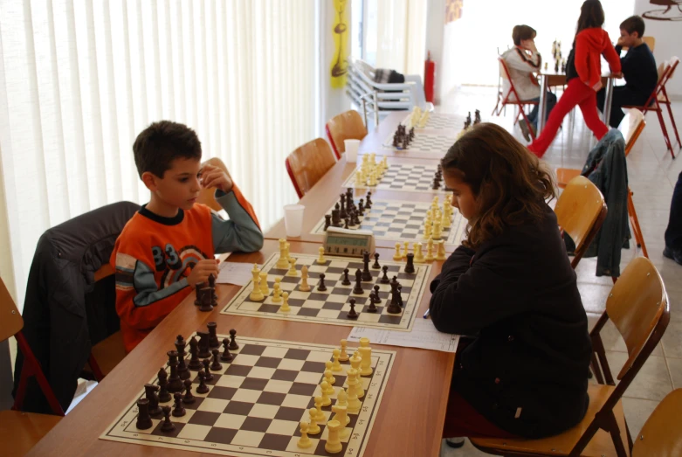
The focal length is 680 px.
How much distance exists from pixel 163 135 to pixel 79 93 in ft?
2.52

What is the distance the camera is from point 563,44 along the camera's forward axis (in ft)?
39.3

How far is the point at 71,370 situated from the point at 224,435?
3.00ft

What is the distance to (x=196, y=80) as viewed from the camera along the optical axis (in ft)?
12.2

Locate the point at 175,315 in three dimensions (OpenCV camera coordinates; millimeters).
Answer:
(-446, 235, 1840)

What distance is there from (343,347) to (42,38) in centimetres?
170

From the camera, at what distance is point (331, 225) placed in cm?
257

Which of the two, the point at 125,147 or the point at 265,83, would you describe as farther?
the point at 265,83

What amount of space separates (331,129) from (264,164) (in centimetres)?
75

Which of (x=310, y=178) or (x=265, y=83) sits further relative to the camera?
(x=265, y=83)

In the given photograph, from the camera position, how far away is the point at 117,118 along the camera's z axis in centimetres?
297

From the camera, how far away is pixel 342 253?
227cm

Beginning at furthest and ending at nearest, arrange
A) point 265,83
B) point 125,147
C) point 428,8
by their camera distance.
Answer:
point 428,8 → point 265,83 → point 125,147

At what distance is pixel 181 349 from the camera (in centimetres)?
154

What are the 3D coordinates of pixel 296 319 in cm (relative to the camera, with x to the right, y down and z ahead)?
(-12, 24, 182)

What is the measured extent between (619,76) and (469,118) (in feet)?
8.58

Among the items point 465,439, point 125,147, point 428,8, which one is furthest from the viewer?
point 428,8

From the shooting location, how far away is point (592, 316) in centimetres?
344

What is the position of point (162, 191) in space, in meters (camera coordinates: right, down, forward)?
(-0.56, -0.12, 2.15)

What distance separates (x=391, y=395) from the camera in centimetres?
146

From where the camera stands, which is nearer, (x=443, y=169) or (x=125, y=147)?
(x=443, y=169)

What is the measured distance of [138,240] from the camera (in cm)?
207

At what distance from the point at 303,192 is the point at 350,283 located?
4.36 ft
